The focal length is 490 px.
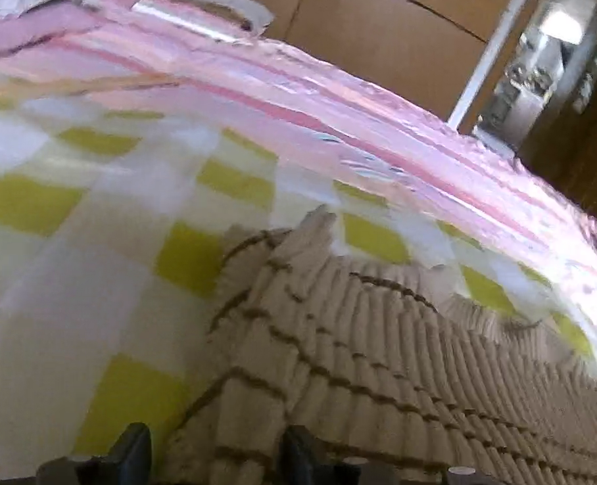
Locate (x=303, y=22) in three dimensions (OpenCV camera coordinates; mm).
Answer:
(53, -968, 2006)

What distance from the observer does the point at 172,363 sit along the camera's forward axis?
188mm

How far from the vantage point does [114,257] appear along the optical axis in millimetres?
227

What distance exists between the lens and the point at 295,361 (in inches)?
7.26

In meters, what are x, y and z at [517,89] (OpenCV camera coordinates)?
(2.621, -1.862, 5.206)

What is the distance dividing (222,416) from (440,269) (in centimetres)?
24.9

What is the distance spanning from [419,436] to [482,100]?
2666mm

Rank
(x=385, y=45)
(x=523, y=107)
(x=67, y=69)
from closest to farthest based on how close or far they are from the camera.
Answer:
(x=67, y=69)
(x=385, y=45)
(x=523, y=107)

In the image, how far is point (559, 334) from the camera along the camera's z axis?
0.399 metres

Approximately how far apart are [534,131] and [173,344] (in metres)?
4.479

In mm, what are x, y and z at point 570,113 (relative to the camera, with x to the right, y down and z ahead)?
(2104, -1052, 3265)

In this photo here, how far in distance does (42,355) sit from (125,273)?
0.217ft

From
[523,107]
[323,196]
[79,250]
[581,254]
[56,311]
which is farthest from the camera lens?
[523,107]

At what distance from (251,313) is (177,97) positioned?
390 mm

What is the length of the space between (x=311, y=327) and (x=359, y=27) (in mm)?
2078

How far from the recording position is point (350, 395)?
0.612 feet

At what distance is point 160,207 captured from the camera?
28.1 cm

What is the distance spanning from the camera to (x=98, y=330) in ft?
0.606

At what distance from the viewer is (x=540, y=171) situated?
134.13 inches

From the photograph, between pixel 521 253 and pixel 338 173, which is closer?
pixel 338 173

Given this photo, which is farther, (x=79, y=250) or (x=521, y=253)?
(x=521, y=253)

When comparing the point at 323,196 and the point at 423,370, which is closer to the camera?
the point at 423,370

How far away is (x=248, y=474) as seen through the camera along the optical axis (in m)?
0.141
